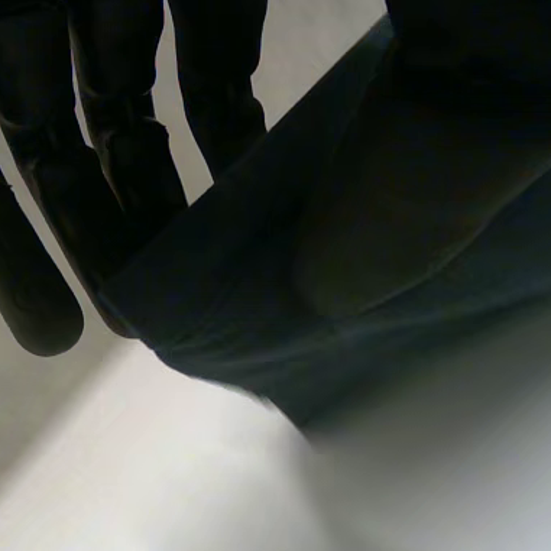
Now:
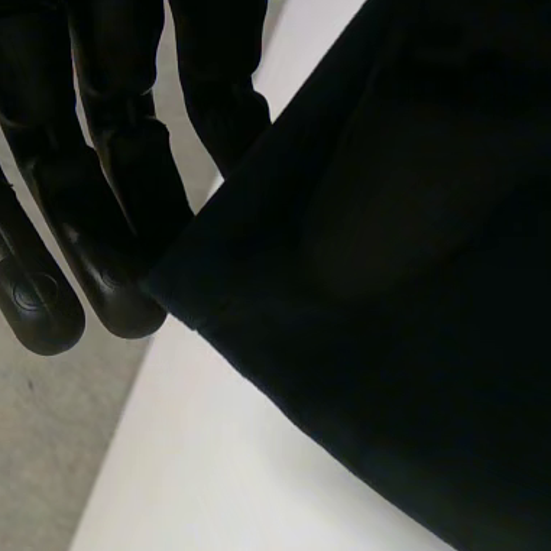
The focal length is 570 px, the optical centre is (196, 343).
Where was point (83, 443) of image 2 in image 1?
out of view
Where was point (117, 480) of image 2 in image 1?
[13, 504]
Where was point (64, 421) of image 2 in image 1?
out of view
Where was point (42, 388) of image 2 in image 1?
out of view
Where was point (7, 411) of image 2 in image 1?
out of view
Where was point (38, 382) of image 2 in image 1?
out of view
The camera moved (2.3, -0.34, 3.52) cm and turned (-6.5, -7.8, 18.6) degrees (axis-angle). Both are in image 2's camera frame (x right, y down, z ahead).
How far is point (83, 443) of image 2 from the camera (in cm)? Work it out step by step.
Match in image 1: out of view, so can't triangulate
Depth by eye ≈ 59.5 cm
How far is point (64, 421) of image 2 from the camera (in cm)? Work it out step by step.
Match in image 1: out of view, so can't triangulate
Depth by eye ≈ 58.5 cm
